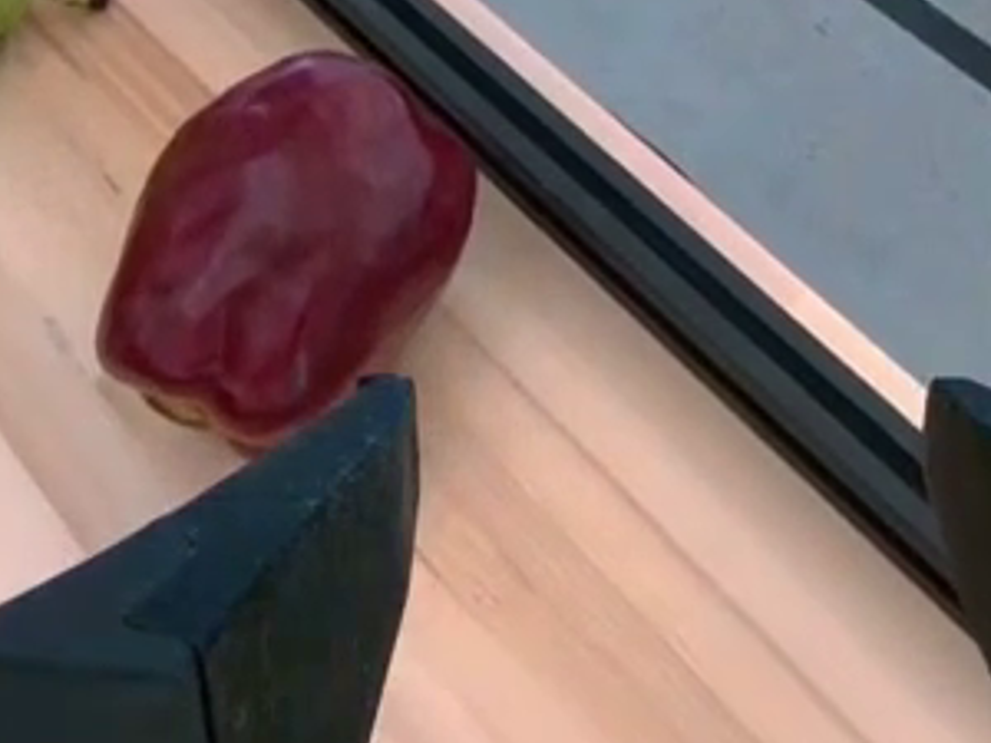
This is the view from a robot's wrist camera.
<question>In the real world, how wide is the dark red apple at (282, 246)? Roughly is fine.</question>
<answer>I'd say 6 cm.</answer>
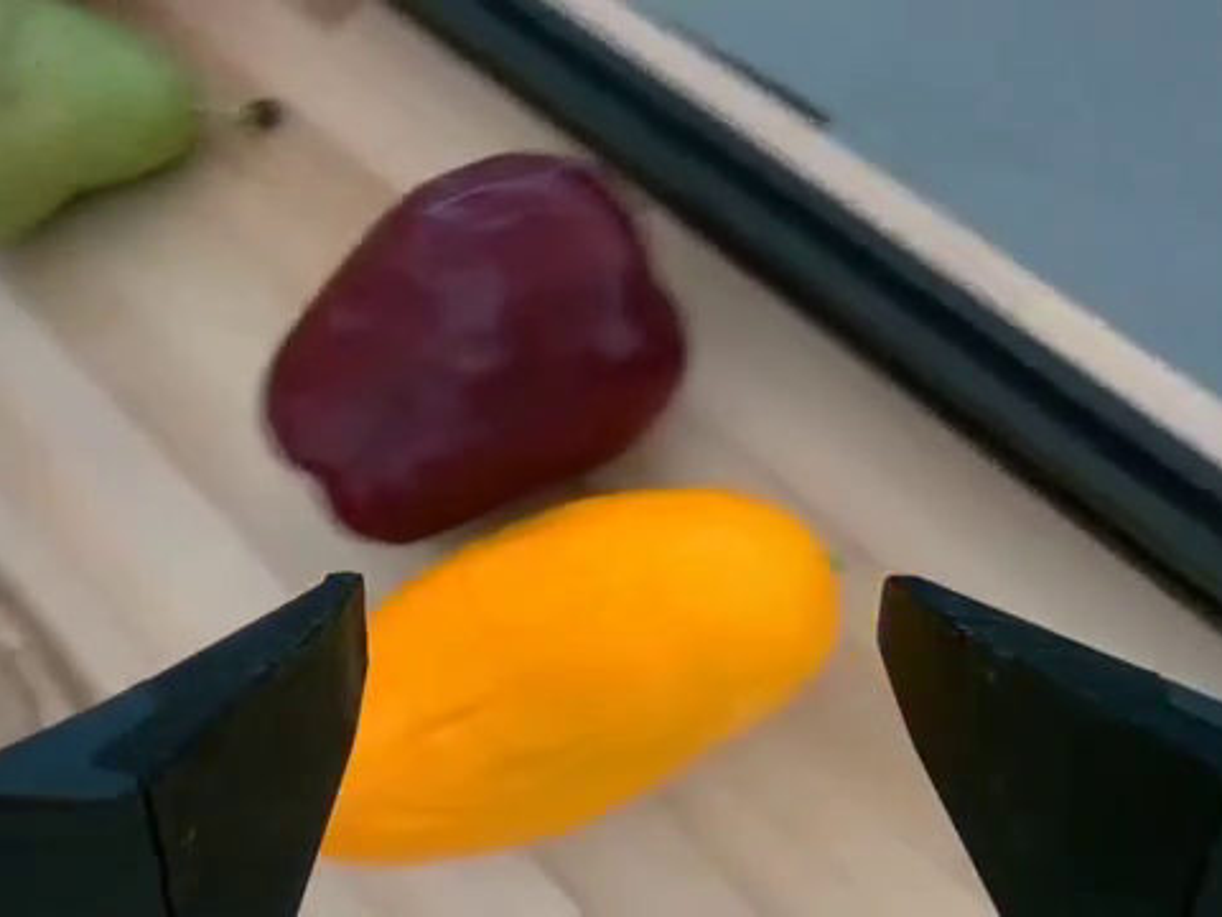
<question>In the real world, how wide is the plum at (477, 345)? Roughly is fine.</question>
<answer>I'd say 8 cm.</answer>
